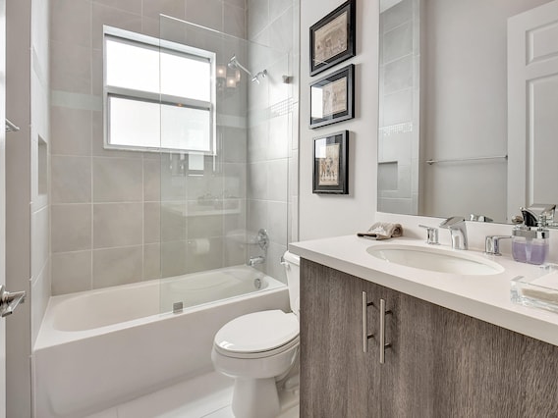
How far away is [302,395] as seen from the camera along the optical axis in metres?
1.08

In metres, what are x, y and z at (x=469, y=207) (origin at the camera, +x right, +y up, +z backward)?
(0.69, 0.01, -1.07)

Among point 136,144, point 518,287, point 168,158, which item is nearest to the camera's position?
point 518,287

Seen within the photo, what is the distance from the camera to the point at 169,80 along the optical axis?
6.63 ft

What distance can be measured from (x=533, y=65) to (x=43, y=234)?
2.38 meters

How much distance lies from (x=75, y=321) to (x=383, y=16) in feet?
8.38

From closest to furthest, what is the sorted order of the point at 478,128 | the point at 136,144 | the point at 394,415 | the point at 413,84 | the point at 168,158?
the point at 394,415
the point at 478,128
the point at 413,84
the point at 168,158
the point at 136,144

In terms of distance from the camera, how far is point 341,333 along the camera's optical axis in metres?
0.89

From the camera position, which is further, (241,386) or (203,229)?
(203,229)

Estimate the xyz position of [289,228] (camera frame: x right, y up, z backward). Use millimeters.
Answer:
(73, -139, -2084)

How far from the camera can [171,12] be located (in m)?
2.32

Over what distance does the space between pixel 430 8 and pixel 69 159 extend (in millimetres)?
2331

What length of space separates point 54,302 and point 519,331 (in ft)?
7.86

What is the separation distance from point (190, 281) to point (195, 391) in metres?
0.64

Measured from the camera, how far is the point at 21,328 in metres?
1.24

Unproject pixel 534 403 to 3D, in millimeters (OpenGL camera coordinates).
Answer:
(435, -332, -498)

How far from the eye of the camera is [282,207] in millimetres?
2130

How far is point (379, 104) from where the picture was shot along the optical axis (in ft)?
4.52

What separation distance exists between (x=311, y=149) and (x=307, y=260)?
37.4 inches

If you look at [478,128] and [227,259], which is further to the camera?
[227,259]

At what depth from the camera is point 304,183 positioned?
191 centimetres

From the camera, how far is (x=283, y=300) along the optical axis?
2.06 m
